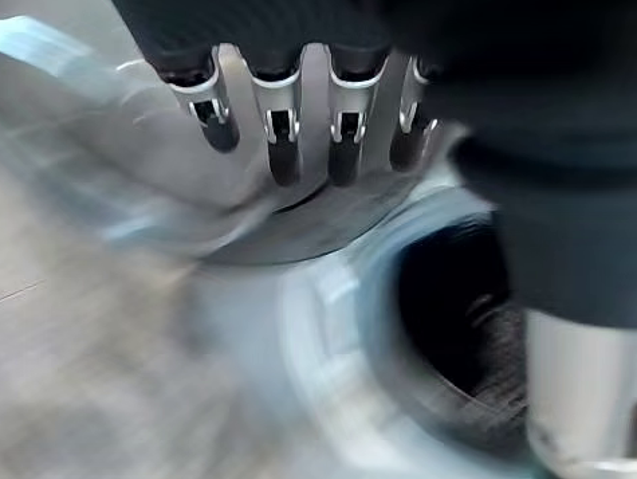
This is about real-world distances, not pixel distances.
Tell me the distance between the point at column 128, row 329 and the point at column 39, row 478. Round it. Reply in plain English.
Estimated: 20 cm.

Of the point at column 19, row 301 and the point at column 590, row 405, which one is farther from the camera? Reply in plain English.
The point at column 19, row 301, it's more distant.

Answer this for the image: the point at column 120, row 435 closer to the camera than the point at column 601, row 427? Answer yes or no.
no

